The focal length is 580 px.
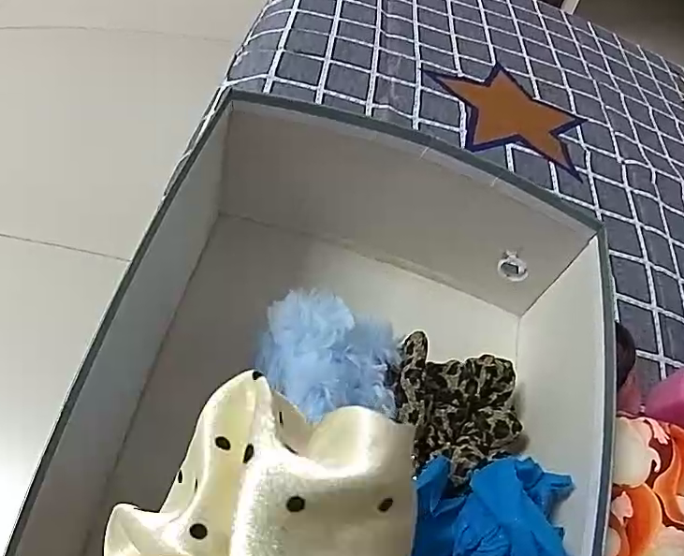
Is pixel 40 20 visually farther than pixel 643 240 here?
Yes

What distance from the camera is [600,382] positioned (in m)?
0.234

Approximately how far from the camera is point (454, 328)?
0.334 metres

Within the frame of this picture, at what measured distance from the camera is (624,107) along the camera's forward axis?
21.67 inches

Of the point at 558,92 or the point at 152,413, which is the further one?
the point at 558,92

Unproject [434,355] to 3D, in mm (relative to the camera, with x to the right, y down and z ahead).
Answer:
(52, 42, 319)

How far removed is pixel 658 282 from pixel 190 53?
1243mm

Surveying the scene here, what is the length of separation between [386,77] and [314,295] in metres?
0.270

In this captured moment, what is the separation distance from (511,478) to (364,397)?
0.082 meters

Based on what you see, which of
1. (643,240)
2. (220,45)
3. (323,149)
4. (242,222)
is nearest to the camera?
(323,149)

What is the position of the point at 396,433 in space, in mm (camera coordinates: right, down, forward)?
(8, 22, 79)

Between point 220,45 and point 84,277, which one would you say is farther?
point 220,45

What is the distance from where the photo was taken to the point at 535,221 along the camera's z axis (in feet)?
0.963

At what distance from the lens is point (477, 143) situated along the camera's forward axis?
17.50 inches

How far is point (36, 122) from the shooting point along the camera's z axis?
1141mm

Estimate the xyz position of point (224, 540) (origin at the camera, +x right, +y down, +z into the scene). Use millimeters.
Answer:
(-17, 38, 77)

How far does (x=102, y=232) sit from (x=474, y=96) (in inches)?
29.53

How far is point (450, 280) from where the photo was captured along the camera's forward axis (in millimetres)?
346

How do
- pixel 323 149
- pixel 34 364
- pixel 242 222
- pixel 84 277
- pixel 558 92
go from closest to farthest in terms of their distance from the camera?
pixel 323 149, pixel 242 222, pixel 558 92, pixel 34 364, pixel 84 277

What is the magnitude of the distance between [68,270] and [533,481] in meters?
0.913

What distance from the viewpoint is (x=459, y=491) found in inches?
9.49

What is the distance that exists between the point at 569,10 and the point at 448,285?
190.0 cm

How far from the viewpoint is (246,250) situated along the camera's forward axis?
0.329 m
